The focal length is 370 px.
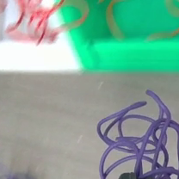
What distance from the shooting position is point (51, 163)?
36.3cm

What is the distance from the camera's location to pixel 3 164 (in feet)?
1.273

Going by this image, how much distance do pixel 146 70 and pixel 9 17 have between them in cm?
17.0

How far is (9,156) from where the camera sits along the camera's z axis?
1.265 ft

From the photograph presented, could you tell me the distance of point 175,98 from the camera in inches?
12.38

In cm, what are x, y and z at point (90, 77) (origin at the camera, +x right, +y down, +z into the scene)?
(0.2, -1.1, 35.4)

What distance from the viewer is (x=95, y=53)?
0.999 ft

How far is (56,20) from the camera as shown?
29.4cm

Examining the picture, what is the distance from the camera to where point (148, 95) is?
326mm

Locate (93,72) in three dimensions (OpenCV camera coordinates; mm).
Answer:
(5, -15, 354)

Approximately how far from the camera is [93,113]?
1.144 ft

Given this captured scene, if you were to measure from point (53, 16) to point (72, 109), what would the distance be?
0.322ft

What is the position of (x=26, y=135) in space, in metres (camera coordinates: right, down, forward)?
(-0.061, 0.047, 0.380)

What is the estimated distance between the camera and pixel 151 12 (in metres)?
0.329

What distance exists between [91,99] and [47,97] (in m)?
0.048
